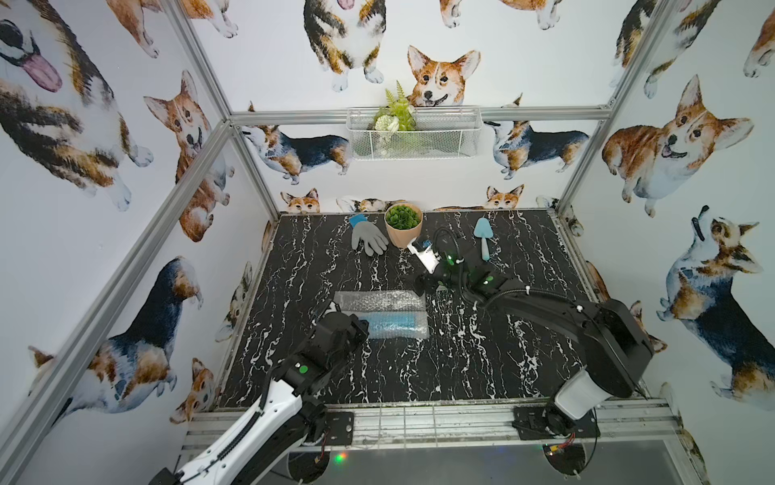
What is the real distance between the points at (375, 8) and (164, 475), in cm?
99.8
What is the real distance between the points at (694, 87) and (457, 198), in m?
0.744
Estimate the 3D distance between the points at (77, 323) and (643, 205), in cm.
129.6
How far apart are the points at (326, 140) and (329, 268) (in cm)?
44.3
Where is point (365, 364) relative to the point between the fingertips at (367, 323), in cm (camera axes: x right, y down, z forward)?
-1.1, 12.8, 3.9
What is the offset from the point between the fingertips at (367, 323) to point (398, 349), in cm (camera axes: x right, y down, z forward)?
8.2, 9.7, 6.6
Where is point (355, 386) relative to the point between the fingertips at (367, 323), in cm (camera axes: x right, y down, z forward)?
-3.5, 17.2, -0.1
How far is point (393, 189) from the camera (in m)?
1.210
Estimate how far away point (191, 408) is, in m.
0.774
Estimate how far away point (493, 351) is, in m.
0.879
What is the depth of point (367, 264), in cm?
108.3
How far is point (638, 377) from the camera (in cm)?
45.9
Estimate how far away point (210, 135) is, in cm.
86.8
